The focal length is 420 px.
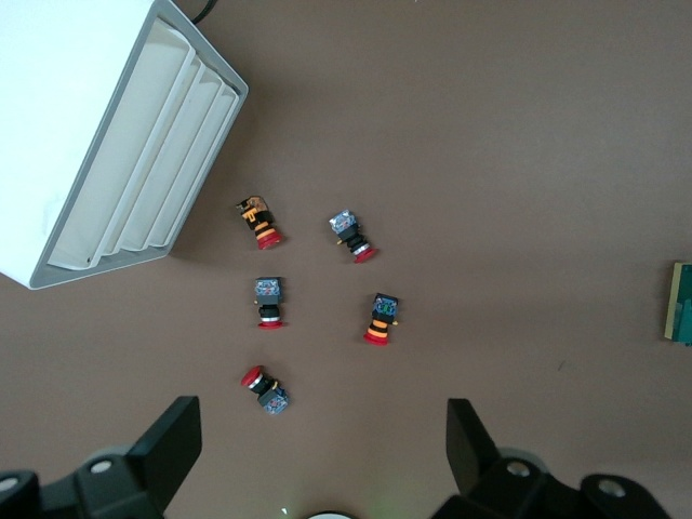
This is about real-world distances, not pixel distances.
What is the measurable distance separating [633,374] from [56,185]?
0.817 meters

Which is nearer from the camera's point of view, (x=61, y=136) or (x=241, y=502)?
(x=61, y=136)

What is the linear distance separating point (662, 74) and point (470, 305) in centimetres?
43.9

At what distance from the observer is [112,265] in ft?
1.627

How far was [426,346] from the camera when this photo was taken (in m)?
0.672

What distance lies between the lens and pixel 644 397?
679 mm

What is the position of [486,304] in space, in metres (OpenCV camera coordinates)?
(0.216, 0.064, 0.662)

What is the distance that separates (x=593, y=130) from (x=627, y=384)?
410 mm

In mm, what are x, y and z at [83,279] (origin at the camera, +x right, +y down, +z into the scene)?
(-425, 25, 665)

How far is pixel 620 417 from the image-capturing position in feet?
2.244

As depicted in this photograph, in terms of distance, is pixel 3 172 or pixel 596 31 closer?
pixel 3 172

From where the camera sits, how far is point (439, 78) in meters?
0.616

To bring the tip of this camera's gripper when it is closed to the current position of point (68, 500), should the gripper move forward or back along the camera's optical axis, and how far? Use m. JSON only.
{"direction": "back", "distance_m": 0.065}

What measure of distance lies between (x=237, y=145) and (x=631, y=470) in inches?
32.82

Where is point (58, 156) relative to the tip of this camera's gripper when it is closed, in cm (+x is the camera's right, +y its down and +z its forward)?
(-23.8, -15.4, 19.0)

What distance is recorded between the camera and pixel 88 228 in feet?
1.350

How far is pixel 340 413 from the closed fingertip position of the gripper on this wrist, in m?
0.557

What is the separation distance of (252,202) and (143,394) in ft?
1.223

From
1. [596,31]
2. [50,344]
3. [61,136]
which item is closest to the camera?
[61,136]

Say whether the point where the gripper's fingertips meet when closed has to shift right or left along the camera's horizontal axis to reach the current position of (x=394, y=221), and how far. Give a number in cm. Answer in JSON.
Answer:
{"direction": "right", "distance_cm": 7.9}

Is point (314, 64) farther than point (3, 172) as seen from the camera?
Yes

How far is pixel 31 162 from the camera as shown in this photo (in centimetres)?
35.6

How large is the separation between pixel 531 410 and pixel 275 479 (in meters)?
0.444

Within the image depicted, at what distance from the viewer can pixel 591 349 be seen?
2.195 feet

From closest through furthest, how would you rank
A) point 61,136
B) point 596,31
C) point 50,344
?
point 61,136 < point 596,31 < point 50,344

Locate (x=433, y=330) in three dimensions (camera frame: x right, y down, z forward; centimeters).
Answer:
(13.3, 10.5, 66.8)

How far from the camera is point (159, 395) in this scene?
69.0 centimetres
